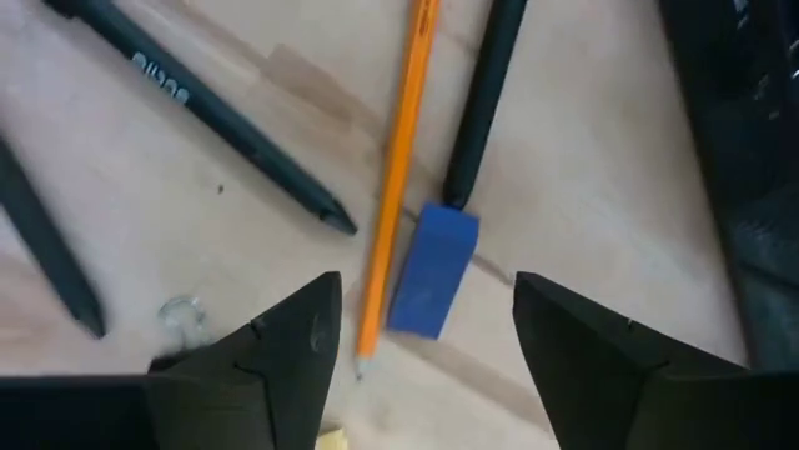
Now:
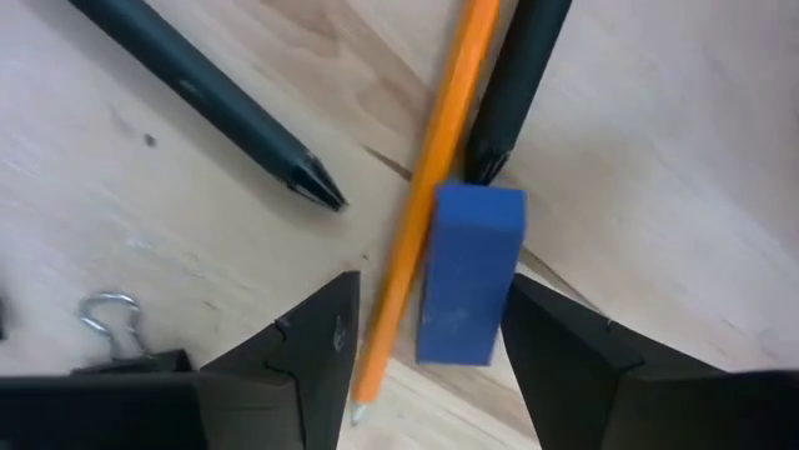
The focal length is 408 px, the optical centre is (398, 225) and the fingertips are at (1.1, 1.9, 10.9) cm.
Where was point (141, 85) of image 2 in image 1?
[217, 153]
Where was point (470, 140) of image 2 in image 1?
[445, 181]
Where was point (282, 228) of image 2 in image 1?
[312, 247]
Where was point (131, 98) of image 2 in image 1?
[209, 161]
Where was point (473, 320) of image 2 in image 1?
[435, 299]
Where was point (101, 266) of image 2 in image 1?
[176, 280]
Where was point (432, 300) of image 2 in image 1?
[406, 285]
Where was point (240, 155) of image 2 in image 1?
[284, 199]
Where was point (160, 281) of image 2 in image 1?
[219, 289]
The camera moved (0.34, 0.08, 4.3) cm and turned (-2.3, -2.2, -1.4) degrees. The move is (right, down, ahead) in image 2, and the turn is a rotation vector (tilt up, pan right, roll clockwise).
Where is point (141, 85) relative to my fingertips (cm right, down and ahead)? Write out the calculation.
Match in image 1: (217, 153)
Lens distortion: small
With the camera's turn undone = (217, 153) rotated by (2.3, 2.2, 1.4) degrees = (236, 133)
Shift in x = 236 − 141 = 95 px
Pixels from centre = 236 − 398 = -162 px
Depth = (focal length × move right − pixels from centre × move ahead) / shift = (408 × 0.34 − (-162) × 4.3) / 95 = (138.72 − (-696.6)) / 95 = 835.32 / 95 = 8.8 cm
Right of the camera = (x − centre x) × depth / focal length = (141 − 398) × 8.8 / 408 = -5.5 cm
Down from the camera = (y − centre y) × depth / focal length = (85 − 225) × 8.8 / 408 = -3.0 cm
From the fingertips = (right, down, depth) − fingertips = (-5.5, -3.0, 8.8) − (1.1, 1.9, 10.9) = (-6.6, -4.9, -2.1) cm
Between the fingers? no
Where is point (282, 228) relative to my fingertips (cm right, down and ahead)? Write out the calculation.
Match in image 1: (312, 247)
Lens distortion: small
With the camera's turn undone = (312, 247) rotated by (2.3, 2.2, 1.4) degrees = (328, 229)
Shift in x = 328 − 282 = 46 px
Pixels from centre = 328 − 398 = -70 px
Depth = (focal length × move right − pixels from centre × move ahead) / shift = (408 × 0.34 − (-70) × 4.3) / 46 = (138.72 − (-301)) / 46 = 439.72 / 46 = 9.6 cm
Right of the camera = (x − centre x) × depth / focal length = (282 − 398) × 9.6 / 408 = -2.7 cm
Down from the camera = (y − centre y) × depth / focal length = (228 − 225) × 9.6 / 408 = 0.1 cm
From the fingertips = (right, down, depth) − fingertips = (-2.7, 0.1, 9.6) − (1.1, 1.9, 10.9) = (-3.8, -1.8, -1.3) cm
Between the fingers? no
